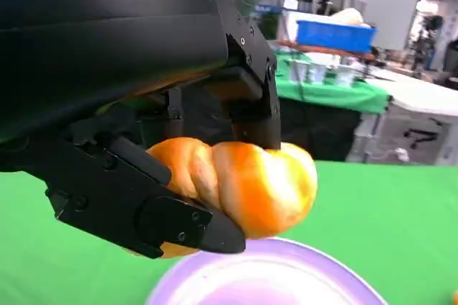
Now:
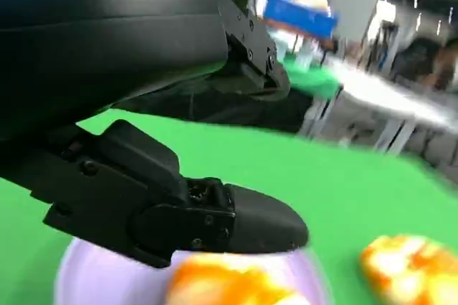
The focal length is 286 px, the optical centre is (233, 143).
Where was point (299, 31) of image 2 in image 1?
[335, 51]
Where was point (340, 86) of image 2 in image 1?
[389, 97]
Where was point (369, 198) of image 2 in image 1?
[446, 224]
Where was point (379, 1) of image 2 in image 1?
[418, 2]
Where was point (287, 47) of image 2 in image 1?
[325, 69]
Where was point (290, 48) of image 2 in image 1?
[328, 68]
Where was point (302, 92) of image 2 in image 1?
[348, 110]
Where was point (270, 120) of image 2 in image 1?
[318, 143]
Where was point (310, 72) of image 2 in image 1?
[353, 88]
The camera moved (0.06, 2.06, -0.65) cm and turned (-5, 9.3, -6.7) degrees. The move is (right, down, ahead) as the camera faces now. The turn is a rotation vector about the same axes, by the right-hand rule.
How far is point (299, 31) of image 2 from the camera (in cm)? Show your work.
Same point in image 1: (335, 51)
Lens distortion: small
Corrected for the turn = (335, 51) rotated by (5, -9.3, 6.7) degrees = (299, 37)
Parallax in y = 37 - 31 = 6 px, too small to triangulate
Depth by eye ≈ 92.9 cm
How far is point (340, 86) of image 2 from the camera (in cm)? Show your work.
Same point in image 1: (389, 97)
Lens distortion: small
Corrected for the turn = (389, 97) rotated by (5, -9.3, 6.7) degrees = (340, 90)
Parallax in y = 90 - 86 = 4 px, too small to triangulate
Depth by eye ≈ 91.7 cm
